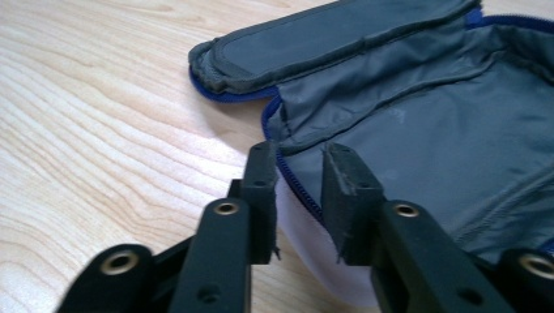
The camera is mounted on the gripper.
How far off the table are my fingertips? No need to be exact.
The drop is 51 mm.
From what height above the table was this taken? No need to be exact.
The camera is at 148 mm.
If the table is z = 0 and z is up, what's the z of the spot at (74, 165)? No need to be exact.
It's 0 mm up.
